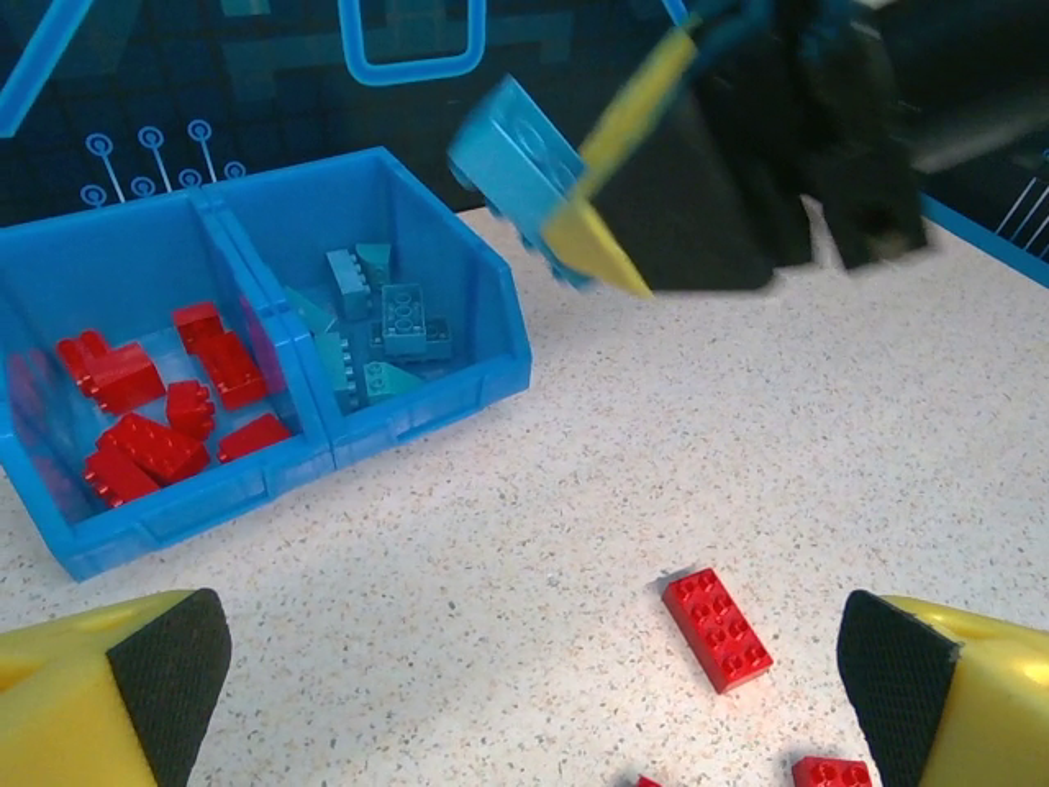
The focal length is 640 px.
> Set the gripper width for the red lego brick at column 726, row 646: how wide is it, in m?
around 0.035 meters
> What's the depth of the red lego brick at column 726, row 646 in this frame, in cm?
around 35.8 centimeters
